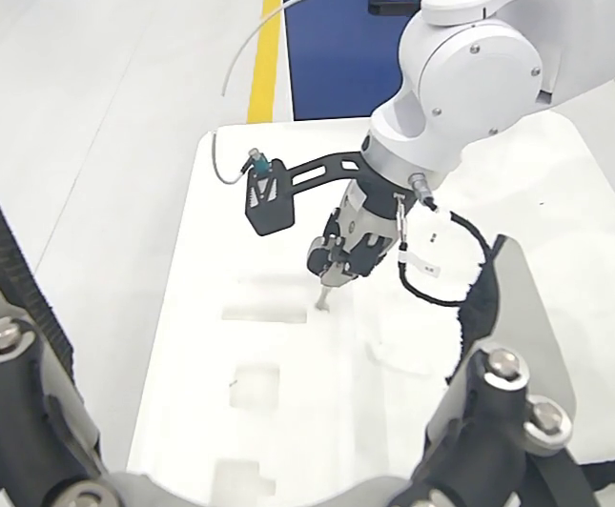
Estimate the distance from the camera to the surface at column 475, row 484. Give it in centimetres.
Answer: ~7.4cm
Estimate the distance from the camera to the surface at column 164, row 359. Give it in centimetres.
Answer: ~48.9cm
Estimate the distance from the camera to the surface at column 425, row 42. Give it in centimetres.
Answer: ~31.1cm
